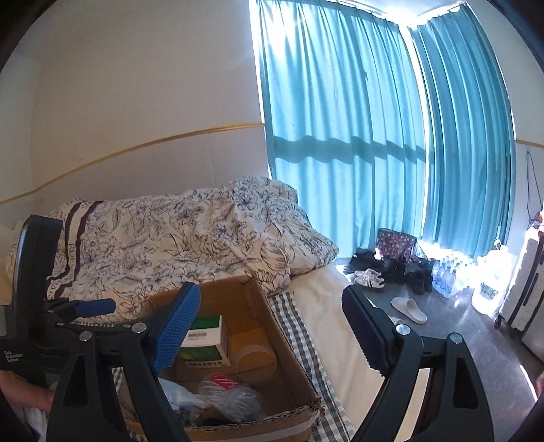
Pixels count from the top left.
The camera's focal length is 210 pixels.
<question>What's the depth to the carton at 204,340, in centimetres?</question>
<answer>about 31.6 centimetres</answer>
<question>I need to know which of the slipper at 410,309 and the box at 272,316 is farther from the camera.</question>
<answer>the slipper</answer>
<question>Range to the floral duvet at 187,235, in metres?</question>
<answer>about 0.672 metres</answer>
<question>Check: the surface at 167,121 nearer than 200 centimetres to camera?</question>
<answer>yep</answer>
